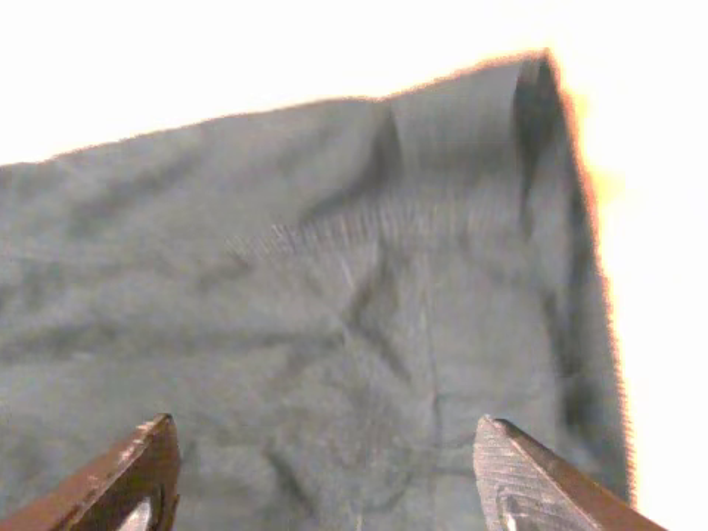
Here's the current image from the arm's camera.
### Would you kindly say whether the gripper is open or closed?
The gripper is open, with a wide gap between its two fingers.

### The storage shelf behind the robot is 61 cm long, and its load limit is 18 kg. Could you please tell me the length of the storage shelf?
The storage shelf is 61 cm long.

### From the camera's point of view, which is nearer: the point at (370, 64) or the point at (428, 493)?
point at (428, 493)

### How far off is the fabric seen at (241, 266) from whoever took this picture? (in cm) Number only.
23.4

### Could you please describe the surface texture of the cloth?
The cloth looks wrinkled, with soft creases and folds across it.

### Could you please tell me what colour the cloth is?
The cloth is dark grey.

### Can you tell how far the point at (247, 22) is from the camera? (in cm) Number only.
26.9

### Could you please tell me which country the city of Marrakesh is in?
Morocco

